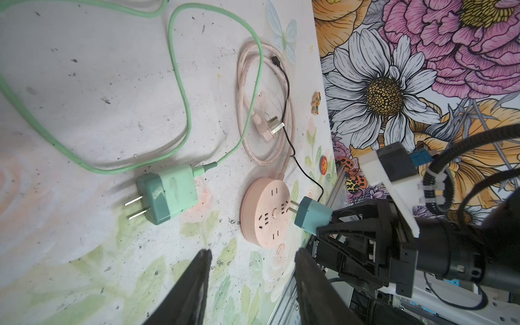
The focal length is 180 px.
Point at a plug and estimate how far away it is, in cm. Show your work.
Location: (166, 190)
Edges: (166, 169), (178, 214)
Size in pixels = sqrt((178 - 166)**2 + (214 - 169)**2) = 47 px
Physical size ~ 4.1 cm
Depth = focal length * physical size / size in pixels = 180 * 4.1 / 47 = 15.7 cm
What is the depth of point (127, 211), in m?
0.165
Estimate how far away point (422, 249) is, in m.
0.198
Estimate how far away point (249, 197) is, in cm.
26.9
